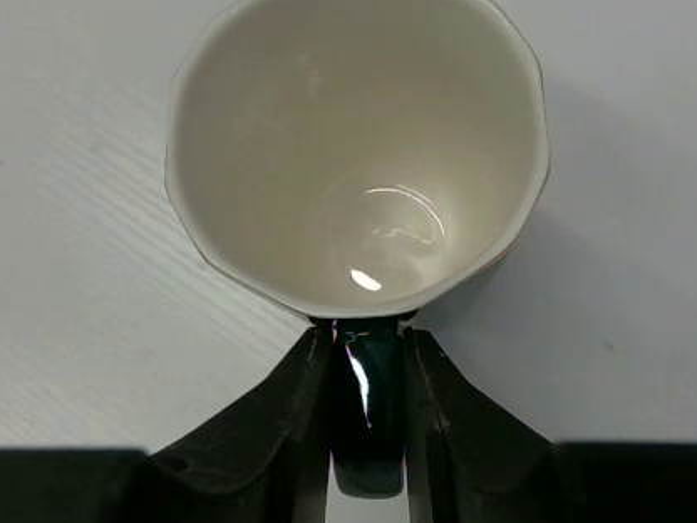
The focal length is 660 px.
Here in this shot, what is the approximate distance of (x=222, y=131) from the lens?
146mm

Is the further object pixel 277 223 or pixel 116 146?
pixel 116 146

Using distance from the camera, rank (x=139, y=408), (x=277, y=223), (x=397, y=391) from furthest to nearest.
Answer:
(x=139, y=408) > (x=277, y=223) > (x=397, y=391)

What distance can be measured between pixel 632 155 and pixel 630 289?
0.05 m

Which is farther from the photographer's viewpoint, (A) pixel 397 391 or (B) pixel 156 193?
(B) pixel 156 193

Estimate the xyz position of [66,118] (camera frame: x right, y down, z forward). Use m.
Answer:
(-0.112, -0.057, 0.263)

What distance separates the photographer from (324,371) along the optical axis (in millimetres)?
115

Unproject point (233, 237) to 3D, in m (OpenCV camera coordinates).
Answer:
(-0.024, -0.005, 0.141)

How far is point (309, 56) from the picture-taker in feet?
0.50

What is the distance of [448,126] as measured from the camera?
15.9 centimetres

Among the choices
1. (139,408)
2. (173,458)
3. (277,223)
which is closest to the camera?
(173,458)

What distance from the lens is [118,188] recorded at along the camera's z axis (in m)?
0.26

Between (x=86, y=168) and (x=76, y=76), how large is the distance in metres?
0.04

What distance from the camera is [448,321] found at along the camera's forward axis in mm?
243

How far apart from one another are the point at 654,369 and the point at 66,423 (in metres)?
0.21

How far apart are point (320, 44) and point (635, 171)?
153 millimetres

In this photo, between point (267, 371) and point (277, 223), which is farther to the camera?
point (267, 371)

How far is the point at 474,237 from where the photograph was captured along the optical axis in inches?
6.58

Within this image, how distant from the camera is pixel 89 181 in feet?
0.85

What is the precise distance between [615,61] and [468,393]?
0.670 ft

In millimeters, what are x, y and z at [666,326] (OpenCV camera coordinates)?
(117, 24, 239)

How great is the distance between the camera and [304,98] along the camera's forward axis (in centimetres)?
15.7

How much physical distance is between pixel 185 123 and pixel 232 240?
0.086 ft
